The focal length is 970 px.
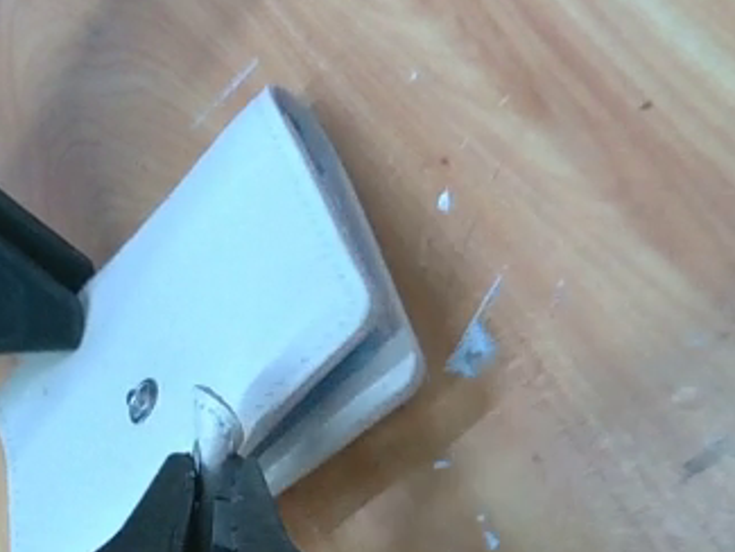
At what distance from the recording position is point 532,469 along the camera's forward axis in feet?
0.511

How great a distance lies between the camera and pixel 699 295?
148mm

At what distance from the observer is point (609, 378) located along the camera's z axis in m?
0.153

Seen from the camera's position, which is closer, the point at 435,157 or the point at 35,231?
the point at 435,157

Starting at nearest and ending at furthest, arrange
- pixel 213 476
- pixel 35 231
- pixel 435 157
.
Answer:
1. pixel 213 476
2. pixel 435 157
3. pixel 35 231

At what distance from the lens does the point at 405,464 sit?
0.169m

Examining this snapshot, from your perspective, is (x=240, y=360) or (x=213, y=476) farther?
(x=240, y=360)

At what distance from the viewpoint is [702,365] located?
145mm

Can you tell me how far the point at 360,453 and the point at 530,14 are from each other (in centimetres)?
8.4

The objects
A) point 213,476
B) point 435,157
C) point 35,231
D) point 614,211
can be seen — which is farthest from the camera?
point 35,231

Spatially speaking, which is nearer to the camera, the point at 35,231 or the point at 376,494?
the point at 376,494

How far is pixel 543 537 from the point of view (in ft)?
0.496

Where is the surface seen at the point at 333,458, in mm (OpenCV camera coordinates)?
(-6, 34, 179)

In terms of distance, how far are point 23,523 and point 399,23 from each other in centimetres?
13.4

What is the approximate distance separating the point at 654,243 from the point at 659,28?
0.036 m

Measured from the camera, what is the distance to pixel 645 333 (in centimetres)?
15.2

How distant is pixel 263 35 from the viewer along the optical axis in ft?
0.734

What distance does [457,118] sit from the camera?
0.604 ft

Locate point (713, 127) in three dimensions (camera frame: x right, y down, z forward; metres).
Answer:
(0.051, -0.022, 0.155)

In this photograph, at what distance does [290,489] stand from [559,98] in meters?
0.085

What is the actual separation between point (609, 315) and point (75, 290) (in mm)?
121

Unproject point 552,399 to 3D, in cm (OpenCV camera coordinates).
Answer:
(2.9, 2.0, 15.7)

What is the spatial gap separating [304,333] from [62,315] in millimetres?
74
